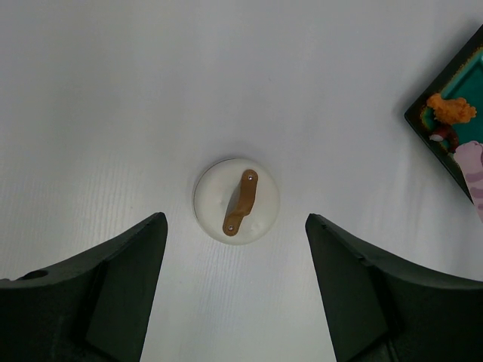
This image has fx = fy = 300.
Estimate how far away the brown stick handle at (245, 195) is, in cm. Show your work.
Actual size: about 8.1 cm
Edge pixels: (229, 235), (255, 172)
Size in the image = sqrt((255 - 229)^2 + (235 - 172)^2) = 68 px
Depth = focal length * actual size / size in the image = 300 * 8.1 / 68 = 35.7 cm
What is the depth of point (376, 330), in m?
0.076
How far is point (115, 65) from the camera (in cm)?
33.5
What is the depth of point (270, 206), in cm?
36.7
